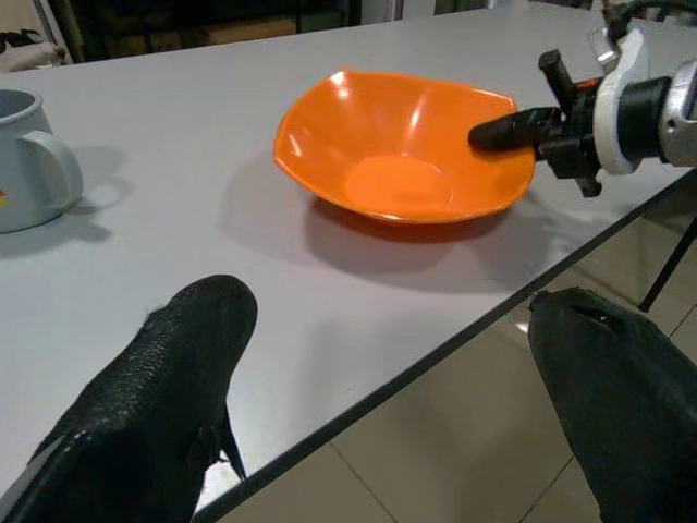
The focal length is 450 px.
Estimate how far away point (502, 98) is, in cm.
36.1
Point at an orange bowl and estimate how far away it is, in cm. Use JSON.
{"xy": [374, 142], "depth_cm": 39.3}
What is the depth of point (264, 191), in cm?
36.4
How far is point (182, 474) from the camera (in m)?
0.07
